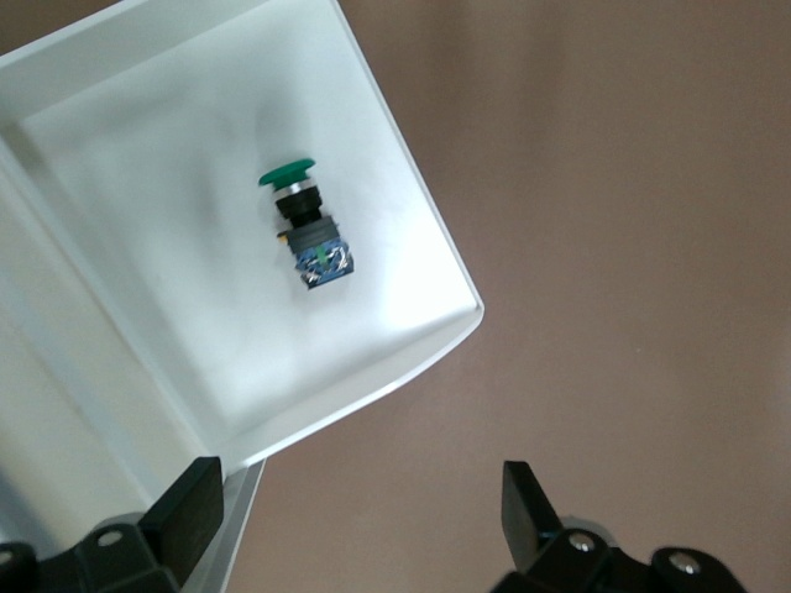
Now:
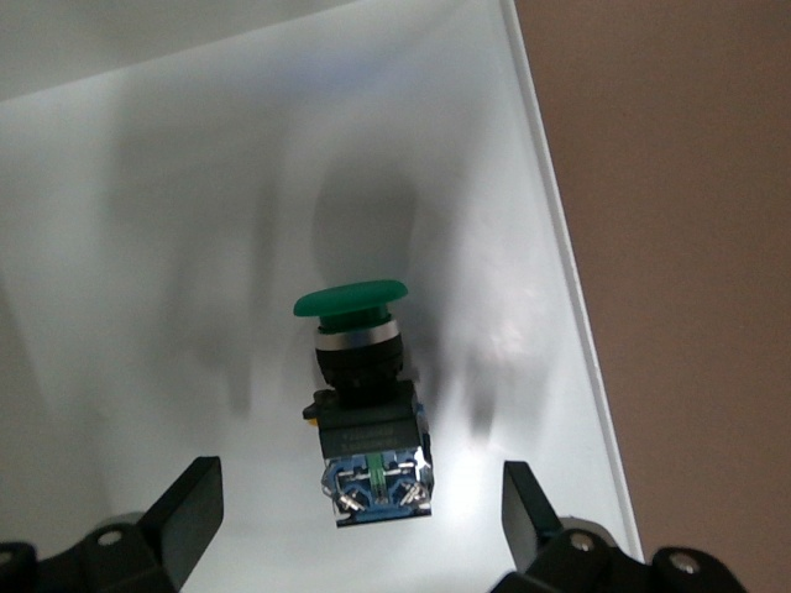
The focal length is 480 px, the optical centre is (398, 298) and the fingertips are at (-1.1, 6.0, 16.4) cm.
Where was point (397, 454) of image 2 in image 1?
[329, 243]
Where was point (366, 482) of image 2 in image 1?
[317, 263]
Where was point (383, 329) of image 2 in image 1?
[307, 182]
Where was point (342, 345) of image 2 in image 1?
[288, 193]
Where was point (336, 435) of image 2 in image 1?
[297, 241]
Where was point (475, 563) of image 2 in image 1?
[386, 291]
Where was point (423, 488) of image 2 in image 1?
[347, 260]
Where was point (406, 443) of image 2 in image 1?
[333, 236]
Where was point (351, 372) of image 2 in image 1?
[295, 206]
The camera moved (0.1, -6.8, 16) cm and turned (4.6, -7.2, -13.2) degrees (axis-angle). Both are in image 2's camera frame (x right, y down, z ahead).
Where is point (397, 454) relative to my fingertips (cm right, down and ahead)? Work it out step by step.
Same point in image 1: (329, 243)
Lens distortion: small
Corrected for the turn = (329, 243) rotated by (-4.6, 7.2, 13.2) degrees = (399, 275)
Disparity in y = 275 - 454 = -179 px
Pixels from centre = 275 - 298 = -23 px
Depth = (focal length * move down - pixels from centre * move ahead) / disparity = (480 * (-6.8) - (-23) * 16) / (-179) = (-3264 - (-368)) / (-179) = -2896 / (-179) = 16.2 cm
Right of the camera = (x - centre x) * depth / focal length = (397 - 398) * 16.2 / 480 = 0.0 cm
Down from the camera = (y - centre y) * depth / focal length = (454 - 298) * 16.2 / 480 = 5.3 cm
Offset = (right, down, depth) - fingertips = (0.0, 5.3, 16.2) - (-1.1, 6.0, 16.4) = (1.1, -0.7, -0.2) cm
Would closing now pinch that exact spot? yes
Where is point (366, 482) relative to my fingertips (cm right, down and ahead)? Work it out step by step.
Same point in image 1: (317, 263)
Lens distortion: small
Corrected for the turn = (317, 263) rotated by (-4.6, 7.2, 13.2) degrees = (383, 291)
Disparity in y = 291 - 482 = -191 px
Pixels from centre = 291 - 298 = -7 px
Depth = (focal length * move down - pixels from centre * move ahead) / disparity = (480 * (-6.8) - (-7) * 16) / (-191) = (-3264 - (-112)) / (-191) = -3152 / (-191) = 16.5 cm
Right of the camera = (x - centre x) * depth / focal length = (366 - 398) * 16.5 / 480 = -1.1 cm
Down from the camera = (y - centre y) * depth / focal length = (482 - 298) * 16.5 / 480 = 6.3 cm
Offset = (right, down, depth) - fingertips = (-1.1, 6.3, 16.5) - (-1.1, 6.0, 16.4) = (0.0, 0.3, 0.1) cm
Would closing now pinch that exact spot? yes
